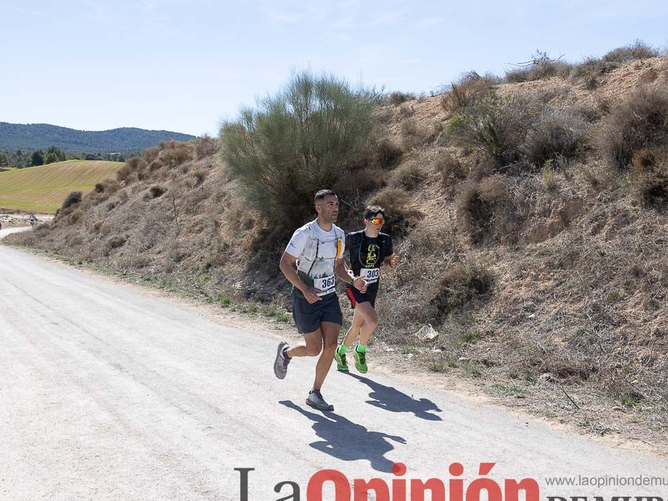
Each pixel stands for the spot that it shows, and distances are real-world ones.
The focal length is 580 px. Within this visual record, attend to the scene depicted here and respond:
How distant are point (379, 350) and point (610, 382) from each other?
122 inches

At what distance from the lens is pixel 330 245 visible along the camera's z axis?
5.52 metres

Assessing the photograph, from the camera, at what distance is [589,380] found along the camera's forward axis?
262 inches

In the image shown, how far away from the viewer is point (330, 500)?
12.4 feet

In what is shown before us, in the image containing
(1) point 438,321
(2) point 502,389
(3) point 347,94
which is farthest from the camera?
(3) point 347,94

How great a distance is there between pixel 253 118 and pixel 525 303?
1130 cm

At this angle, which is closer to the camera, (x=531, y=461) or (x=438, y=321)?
(x=531, y=461)

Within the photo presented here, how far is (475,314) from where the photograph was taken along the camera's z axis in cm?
915

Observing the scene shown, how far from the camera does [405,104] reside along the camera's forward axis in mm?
21461

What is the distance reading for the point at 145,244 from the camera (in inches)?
857

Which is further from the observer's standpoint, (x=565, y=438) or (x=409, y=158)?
(x=409, y=158)

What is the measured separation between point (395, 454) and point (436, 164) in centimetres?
1050

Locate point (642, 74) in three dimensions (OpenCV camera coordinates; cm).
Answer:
(710, -406, 1386)

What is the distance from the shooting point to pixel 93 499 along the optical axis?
375cm

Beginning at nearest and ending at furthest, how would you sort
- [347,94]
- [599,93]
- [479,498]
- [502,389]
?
[479,498] → [502,389] → [599,93] → [347,94]

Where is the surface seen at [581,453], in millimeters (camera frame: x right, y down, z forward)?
(1920, 1577, 4608)

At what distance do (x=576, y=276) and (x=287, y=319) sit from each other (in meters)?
4.91

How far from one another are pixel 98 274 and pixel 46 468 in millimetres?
15182

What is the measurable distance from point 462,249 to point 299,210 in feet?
17.9

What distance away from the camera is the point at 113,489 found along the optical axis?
3877 mm

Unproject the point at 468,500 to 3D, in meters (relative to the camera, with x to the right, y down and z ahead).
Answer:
(0.87, 1.62, 3.81)

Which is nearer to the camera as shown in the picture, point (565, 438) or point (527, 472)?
point (527, 472)

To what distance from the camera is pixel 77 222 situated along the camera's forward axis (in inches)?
1339
